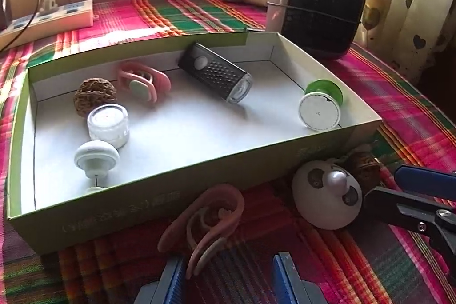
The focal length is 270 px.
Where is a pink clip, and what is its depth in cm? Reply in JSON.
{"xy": [214, 214], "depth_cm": 13.7}
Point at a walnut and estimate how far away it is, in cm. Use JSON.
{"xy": [96, 92], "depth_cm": 15.8}
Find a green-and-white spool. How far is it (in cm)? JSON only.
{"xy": [318, 110], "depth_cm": 19.4}
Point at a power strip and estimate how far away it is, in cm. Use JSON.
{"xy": [76, 15], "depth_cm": 27.3}
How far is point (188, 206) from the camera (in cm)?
13.2
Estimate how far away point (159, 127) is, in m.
0.182
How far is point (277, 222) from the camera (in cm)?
15.2
